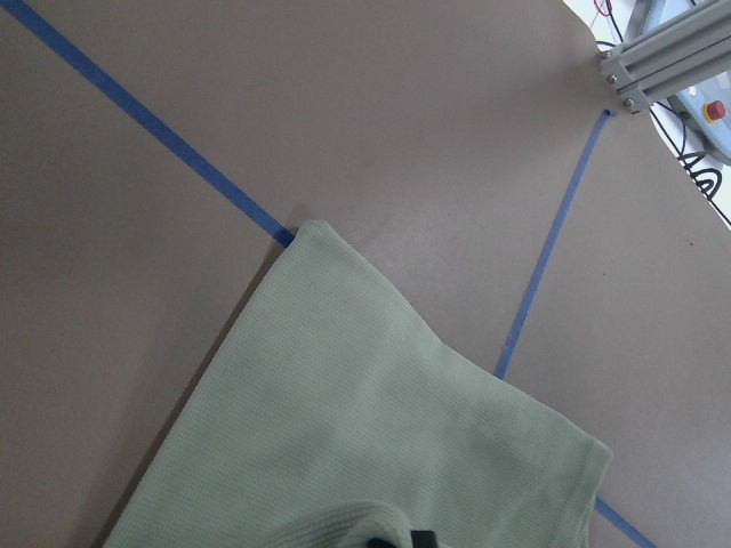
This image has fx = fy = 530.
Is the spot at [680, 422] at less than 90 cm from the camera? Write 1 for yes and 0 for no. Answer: 1
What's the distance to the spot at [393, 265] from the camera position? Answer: about 33.7 cm
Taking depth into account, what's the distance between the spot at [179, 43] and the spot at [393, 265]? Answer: about 17.9 cm
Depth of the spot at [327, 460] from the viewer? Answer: about 28.7 cm
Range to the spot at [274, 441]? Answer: about 27.6 cm
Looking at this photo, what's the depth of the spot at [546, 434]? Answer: about 37.1 cm
